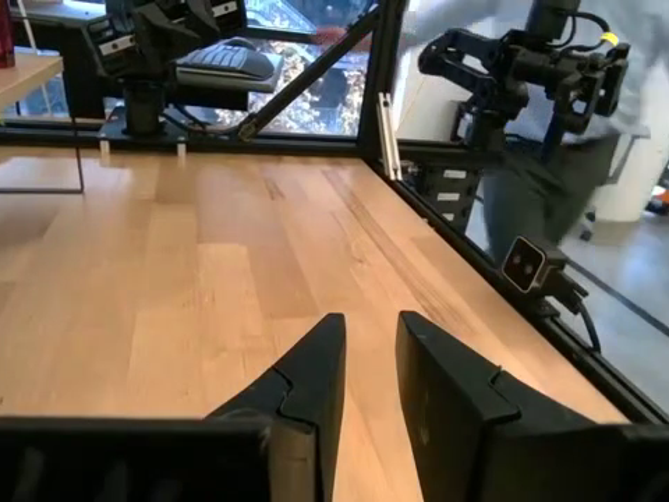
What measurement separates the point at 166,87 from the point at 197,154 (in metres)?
0.105

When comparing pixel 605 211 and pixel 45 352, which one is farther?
pixel 605 211

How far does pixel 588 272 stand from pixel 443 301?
3.050 metres

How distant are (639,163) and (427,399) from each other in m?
4.442

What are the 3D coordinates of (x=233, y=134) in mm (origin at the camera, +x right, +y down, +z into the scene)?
(-163, -188, 729)

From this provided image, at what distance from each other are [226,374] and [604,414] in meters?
0.270

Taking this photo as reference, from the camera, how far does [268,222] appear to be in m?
0.523

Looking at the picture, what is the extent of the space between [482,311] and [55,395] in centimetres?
34.4

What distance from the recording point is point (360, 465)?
0.841ft

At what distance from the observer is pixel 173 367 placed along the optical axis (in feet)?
0.994

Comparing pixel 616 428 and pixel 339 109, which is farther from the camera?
pixel 339 109

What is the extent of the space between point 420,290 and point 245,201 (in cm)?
25.4

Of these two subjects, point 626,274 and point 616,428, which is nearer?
point 616,428

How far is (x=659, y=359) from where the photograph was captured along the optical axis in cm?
225.0

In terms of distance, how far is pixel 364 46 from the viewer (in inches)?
29.06

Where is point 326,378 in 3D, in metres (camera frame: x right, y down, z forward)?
(-0.001, 0.020, 0.069)

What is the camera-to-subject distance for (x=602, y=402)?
1.091ft

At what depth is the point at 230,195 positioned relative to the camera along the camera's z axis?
0.578m

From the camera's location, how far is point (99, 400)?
26.9 centimetres

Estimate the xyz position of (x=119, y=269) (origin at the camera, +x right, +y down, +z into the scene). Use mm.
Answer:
(-191, 17, 396)

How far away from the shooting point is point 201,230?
481 mm

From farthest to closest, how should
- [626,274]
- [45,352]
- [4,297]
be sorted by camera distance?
[626,274]
[4,297]
[45,352]

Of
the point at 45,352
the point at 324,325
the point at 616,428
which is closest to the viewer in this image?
the point at 616,428
